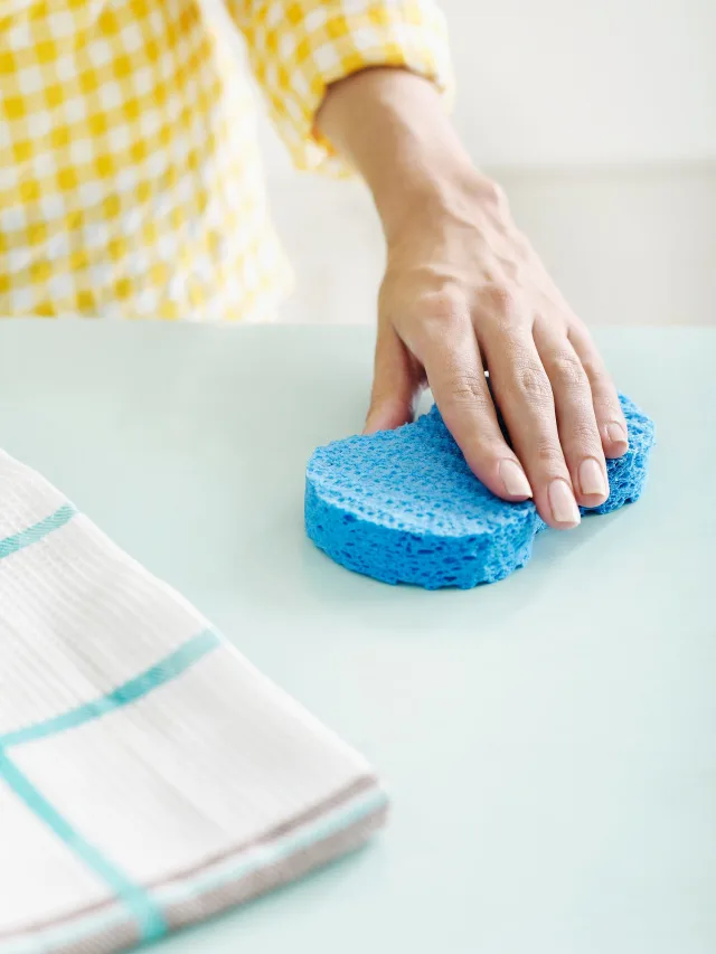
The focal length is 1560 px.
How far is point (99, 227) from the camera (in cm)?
85.0
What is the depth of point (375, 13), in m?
0.774
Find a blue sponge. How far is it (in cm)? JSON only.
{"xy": [433, 507], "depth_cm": 57.9}
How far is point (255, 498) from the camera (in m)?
0.619
